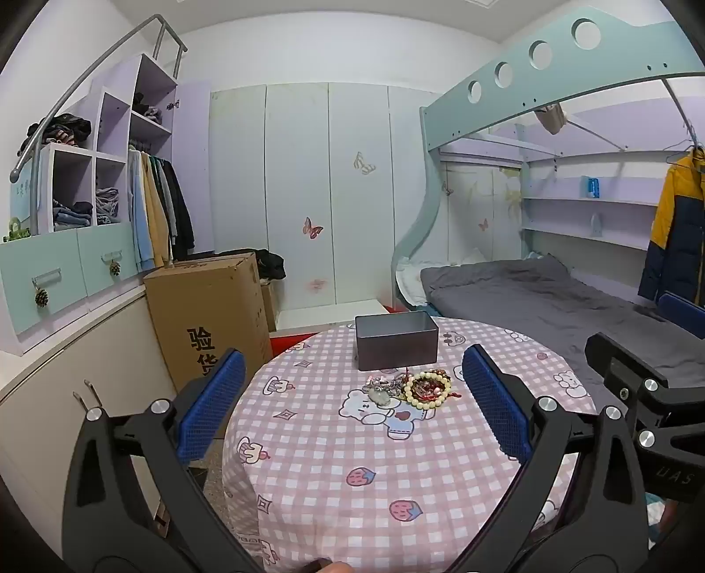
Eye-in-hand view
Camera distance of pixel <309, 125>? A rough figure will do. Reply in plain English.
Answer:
From the viewpoint of this photo, pixel <309, 125> is 5 feet away.
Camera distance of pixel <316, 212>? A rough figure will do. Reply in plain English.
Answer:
From the viewpoint of this photo, pixel <316, 212> is 5 feet away.
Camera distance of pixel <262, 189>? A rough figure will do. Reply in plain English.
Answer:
From the viewpoint of this photo, pixel <262, 189> is 5 feet away.
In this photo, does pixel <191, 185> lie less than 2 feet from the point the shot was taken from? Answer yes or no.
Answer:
No
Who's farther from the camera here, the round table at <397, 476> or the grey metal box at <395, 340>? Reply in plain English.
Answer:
Between the round table at <397, 476> and the grey metal box at <395, 340>, the more distant from the lens is the grey metal box.
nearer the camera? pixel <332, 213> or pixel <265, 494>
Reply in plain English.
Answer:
Comparing pixel <332, 213> and pixel <265, 494>, the smaller distance from the camera belongs to pixel <265, 494>.
